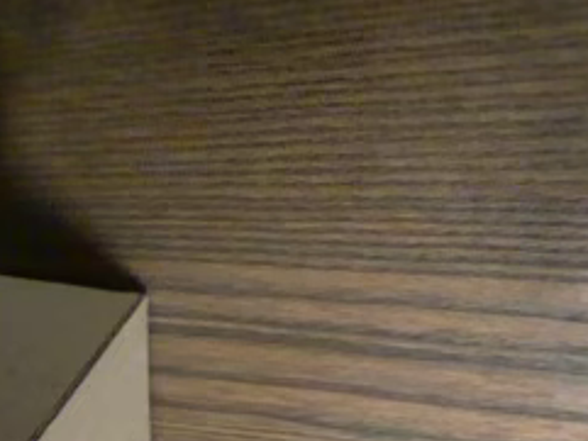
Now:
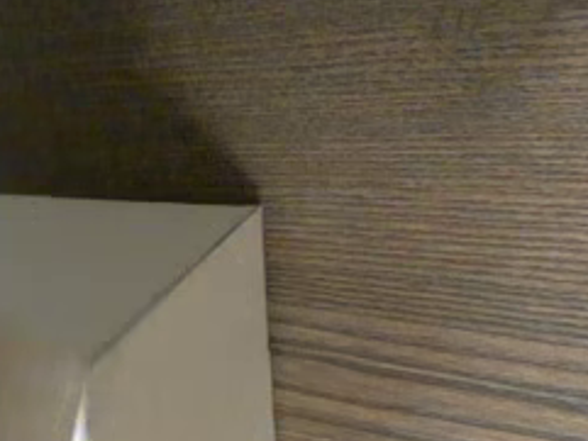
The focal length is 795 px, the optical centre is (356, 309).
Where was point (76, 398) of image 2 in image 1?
out of view
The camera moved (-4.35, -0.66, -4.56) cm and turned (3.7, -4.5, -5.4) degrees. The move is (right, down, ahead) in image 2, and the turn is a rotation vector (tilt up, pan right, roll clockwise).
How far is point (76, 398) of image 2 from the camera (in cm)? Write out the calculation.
In image 1: out of view, so can't triangulate
Depth ≈ 14.3 cm
